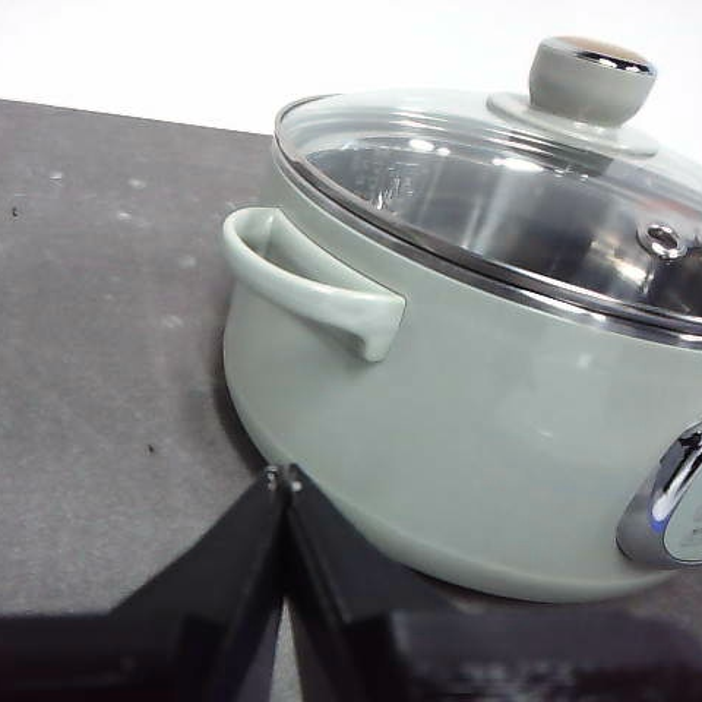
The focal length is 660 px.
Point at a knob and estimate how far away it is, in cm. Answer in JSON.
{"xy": [588, 81], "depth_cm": 25.3}
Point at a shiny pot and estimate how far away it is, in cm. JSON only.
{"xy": [484, 321], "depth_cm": 20.3}
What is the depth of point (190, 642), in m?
0.06
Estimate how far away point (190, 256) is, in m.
0.48
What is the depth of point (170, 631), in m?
0.06
